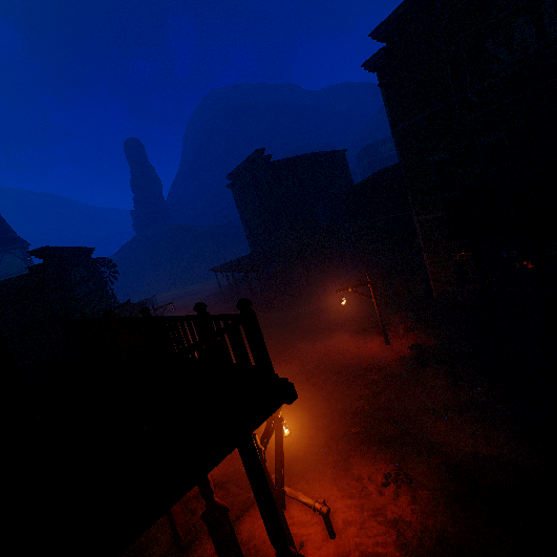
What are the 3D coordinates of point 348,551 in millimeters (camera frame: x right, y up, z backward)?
(1428, -5509, -7115)

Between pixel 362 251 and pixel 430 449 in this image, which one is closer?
pixel 430 449

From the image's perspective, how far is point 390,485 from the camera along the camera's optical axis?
27.1 feet

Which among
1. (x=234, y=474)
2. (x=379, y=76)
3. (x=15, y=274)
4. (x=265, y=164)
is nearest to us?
(x=234, y=474)

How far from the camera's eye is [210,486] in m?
5.49

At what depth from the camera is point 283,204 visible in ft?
91.7

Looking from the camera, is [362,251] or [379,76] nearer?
[379,76]

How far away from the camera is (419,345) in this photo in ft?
40.8

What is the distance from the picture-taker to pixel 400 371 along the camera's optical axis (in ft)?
42.3

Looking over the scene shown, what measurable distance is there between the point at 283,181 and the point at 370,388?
1993 centimetres

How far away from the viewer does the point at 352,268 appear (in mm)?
31284

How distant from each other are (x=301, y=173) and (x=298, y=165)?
29.8 inches

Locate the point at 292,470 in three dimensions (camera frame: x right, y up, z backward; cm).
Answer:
(39, -536, -974)

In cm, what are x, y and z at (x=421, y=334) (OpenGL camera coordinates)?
(645, -247, -1531)

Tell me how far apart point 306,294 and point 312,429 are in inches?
721

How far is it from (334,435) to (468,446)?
3680 millimetres

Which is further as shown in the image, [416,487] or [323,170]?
[323,170]

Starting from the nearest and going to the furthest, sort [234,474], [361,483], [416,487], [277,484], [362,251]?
[277,484], [416,487], [361,483], [234,474], [362,251]

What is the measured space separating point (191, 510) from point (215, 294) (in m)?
36.8

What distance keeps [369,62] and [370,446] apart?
14.5m

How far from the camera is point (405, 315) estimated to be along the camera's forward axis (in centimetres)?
1800

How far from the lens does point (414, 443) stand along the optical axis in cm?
929

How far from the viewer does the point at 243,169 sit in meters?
31.6
